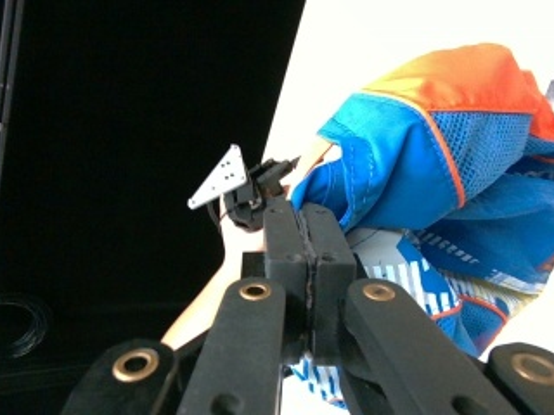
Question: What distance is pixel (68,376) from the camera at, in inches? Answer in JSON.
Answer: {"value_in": 44.9}

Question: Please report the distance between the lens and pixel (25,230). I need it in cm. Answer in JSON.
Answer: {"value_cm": 108.4}

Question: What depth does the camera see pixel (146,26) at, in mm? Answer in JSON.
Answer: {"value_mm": 1033}

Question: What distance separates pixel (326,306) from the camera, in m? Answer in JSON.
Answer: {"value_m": 0.083}

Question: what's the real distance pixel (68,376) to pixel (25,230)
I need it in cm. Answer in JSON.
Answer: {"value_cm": 47.1}

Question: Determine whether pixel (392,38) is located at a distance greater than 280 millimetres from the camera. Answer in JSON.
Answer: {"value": true}

